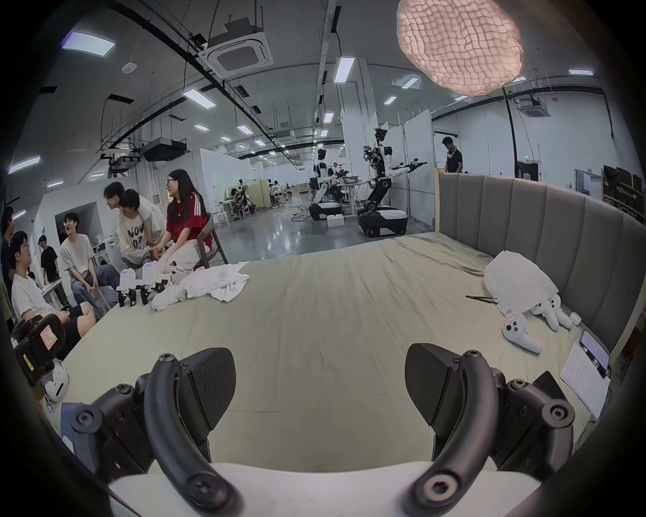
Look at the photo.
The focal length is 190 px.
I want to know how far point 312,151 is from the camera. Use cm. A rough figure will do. Estimated at 674 cm.
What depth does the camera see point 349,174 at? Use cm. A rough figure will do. 414 cm, roughly.
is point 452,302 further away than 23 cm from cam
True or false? True.
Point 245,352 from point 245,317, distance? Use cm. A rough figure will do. About 15 cm apart.
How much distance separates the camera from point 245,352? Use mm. About 402 mm from the camera.
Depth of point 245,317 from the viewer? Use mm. 533 mm, roughly.
